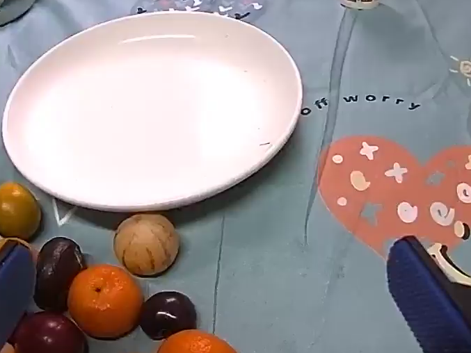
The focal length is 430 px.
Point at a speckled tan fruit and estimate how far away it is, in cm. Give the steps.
Pixel: (146, 242)
Edge pixels: (113, 245), (179, 245)
Apparent size = 179 − 113 = 66 px
Physical size ≈ 4.1 cm
Distance = focal length × physical size ÷ apparent size = 430 × 4.1 ÷ 66 = 26.7 cm
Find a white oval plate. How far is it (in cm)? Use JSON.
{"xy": [157, 110], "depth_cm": 37.5}
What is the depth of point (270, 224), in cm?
28.8
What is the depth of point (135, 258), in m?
0.250
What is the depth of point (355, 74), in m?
0.408
